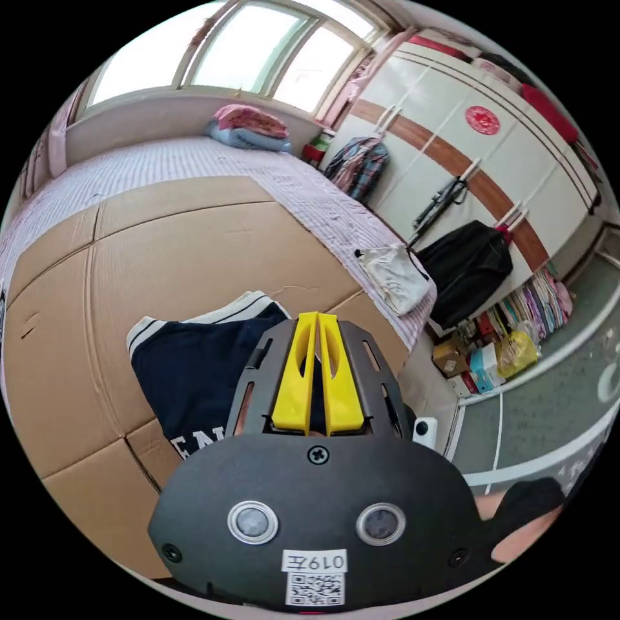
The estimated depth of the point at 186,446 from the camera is 226mm.
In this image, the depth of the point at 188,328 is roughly 337mm.
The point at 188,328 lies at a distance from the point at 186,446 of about 240mm.
